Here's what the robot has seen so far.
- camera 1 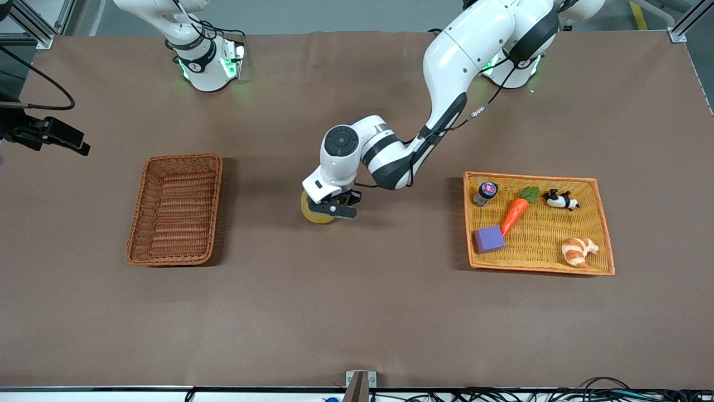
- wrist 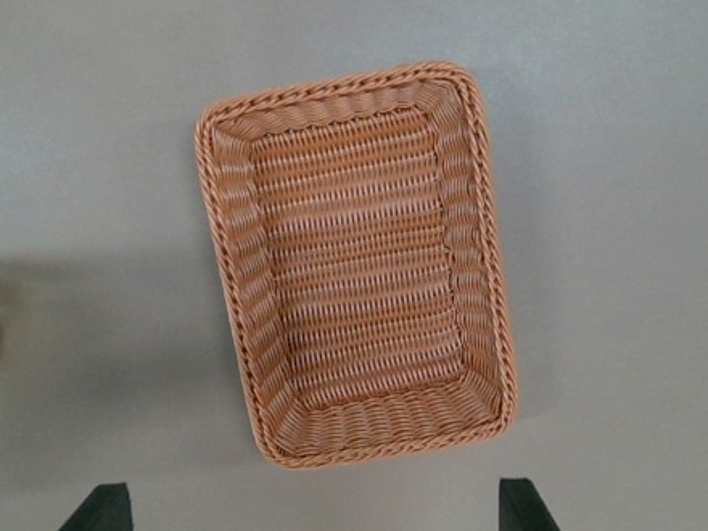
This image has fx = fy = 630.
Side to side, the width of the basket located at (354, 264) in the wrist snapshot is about 0.25 m.
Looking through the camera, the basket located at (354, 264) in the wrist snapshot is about 0.60 m away.
